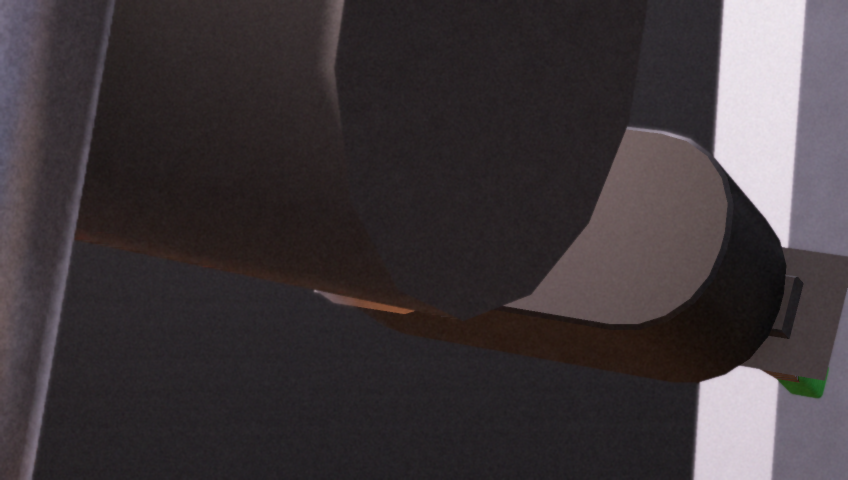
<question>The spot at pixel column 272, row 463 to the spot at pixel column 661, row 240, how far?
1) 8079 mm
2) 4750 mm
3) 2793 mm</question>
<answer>3</answer>
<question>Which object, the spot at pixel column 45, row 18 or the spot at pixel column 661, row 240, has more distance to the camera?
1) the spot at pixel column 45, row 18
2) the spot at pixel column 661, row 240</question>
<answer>2</answer>
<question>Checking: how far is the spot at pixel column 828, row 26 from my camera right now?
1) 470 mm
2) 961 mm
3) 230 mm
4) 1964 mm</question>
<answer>4</answer>
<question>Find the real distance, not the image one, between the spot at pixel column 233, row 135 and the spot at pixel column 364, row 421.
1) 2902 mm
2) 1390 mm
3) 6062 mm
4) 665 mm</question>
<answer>1</answer>
